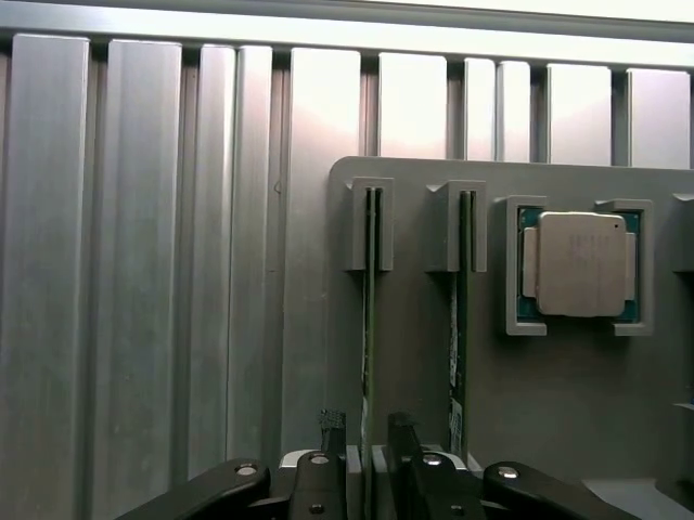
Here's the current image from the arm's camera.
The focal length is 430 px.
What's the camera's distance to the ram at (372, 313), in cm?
16.1 cm
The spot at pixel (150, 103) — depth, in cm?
18.6 cm
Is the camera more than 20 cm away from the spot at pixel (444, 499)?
nope
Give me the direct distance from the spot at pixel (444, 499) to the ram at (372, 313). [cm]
7.7 cm
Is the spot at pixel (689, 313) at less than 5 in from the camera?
nope
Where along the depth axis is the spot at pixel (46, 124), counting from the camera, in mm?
182 mm
